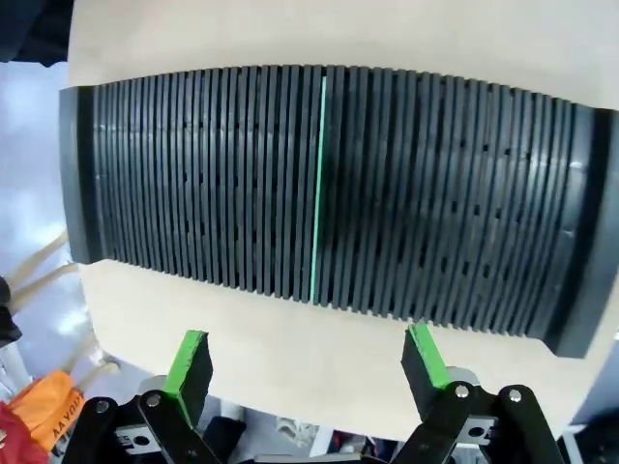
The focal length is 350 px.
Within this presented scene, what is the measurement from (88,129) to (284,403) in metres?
0.339

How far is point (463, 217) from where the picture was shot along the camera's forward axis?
8.70 inches

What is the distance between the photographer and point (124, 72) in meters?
0.282

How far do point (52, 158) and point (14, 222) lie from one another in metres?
0.817

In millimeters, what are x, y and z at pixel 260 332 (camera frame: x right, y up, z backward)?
(-45, -87, -314)

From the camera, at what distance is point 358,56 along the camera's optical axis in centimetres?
22.9

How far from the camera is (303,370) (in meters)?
0.317

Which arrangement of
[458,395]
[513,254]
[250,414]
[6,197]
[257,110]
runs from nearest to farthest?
[458,395] → [513,254] → [257,110] → [250,414] → [6,197]

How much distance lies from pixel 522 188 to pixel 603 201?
5.9cm

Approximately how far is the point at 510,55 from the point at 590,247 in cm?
14.5

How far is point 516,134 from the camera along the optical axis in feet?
0.633

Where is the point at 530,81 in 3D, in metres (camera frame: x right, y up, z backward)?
(0.158, 0.112, -0.198)

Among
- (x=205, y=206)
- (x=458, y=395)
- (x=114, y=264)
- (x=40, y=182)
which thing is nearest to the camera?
(x=458, y=395)

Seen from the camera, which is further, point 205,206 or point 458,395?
point 205,206

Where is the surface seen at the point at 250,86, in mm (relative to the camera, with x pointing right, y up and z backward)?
(-43, 109, -235)

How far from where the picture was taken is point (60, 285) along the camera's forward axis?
1713mm

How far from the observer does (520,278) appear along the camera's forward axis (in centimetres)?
21.8

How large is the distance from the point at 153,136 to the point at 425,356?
0.264 m

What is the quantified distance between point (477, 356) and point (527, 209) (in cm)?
13.5

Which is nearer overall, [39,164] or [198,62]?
[198,62]

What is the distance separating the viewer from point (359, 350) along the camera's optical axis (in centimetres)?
29.0

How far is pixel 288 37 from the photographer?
0.777ft

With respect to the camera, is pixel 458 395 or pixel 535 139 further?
pixel 535 139
